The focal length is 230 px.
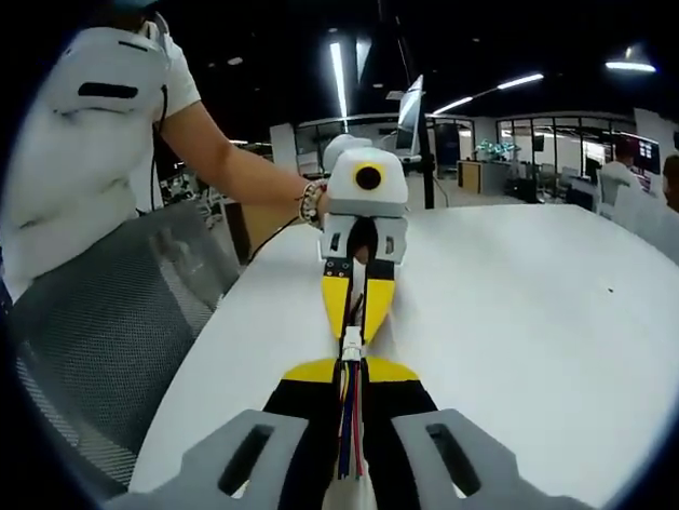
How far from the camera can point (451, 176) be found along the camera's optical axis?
529.0 cm

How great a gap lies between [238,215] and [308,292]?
197.5 cm

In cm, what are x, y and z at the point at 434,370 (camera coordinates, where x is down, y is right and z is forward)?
(9.5, 7.8, 16.1)

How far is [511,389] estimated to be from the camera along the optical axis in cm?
11.8

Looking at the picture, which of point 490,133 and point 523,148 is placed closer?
point 523,148

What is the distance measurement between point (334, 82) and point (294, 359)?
509.1 cm

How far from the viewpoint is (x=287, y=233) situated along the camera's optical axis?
577 mm

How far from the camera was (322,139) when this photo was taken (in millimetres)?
5661

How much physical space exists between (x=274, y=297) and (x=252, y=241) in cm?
196.9

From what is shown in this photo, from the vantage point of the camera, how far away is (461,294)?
24.6 centimetres

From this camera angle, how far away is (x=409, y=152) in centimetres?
56.8

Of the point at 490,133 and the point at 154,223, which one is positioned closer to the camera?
the point at 154,223

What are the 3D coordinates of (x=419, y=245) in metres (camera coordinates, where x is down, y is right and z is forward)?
(-0.017, 0.143, 0.394)

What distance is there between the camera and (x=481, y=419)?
0.347 feet

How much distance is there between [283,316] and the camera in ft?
0.860

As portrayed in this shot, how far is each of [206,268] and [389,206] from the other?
28.8 centimetres

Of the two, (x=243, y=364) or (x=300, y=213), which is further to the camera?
(x=300, y=213)
